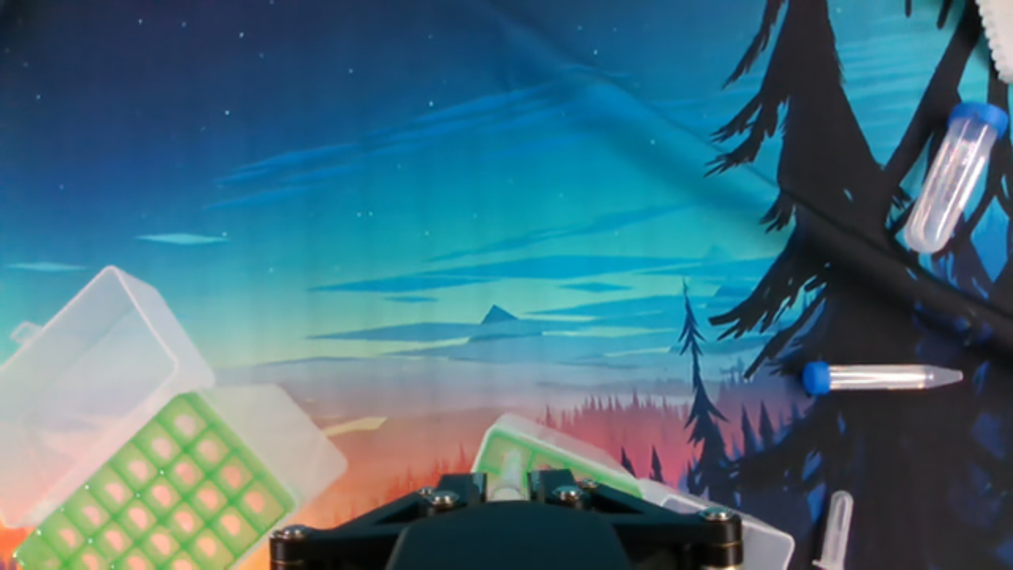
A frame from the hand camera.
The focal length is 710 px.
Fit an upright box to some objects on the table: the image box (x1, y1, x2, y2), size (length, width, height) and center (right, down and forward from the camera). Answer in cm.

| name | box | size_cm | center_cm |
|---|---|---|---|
| clear microcentrifuge tube | [802, 361, 962, 396] | [10.7, 2.1, 1.6] | [25.7, 6.4, 48.4] |

